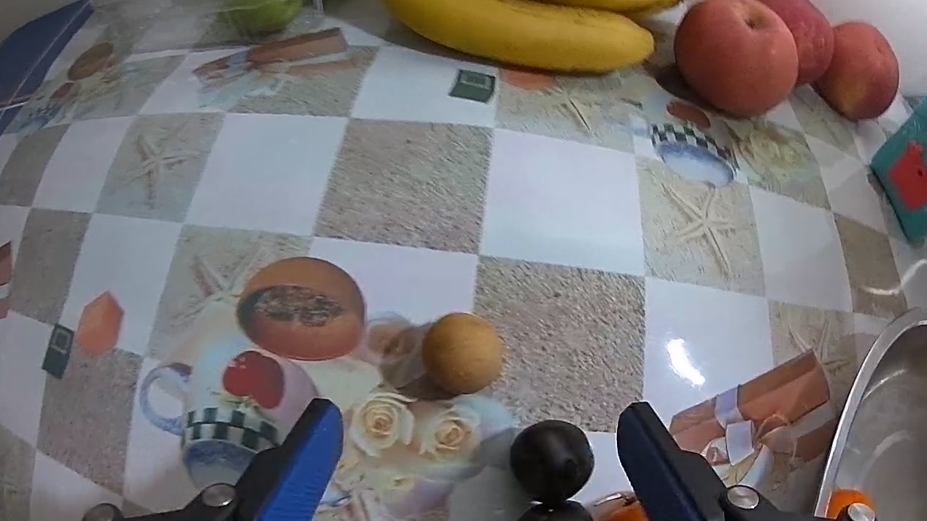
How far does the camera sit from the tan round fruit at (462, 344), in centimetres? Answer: 13.7 centimetres
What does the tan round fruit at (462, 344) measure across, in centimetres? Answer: 2.5 centimetres
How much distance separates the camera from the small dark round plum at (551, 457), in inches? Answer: 5.0 inches
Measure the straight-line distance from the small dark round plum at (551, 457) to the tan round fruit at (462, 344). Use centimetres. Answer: 4.4 centimetres
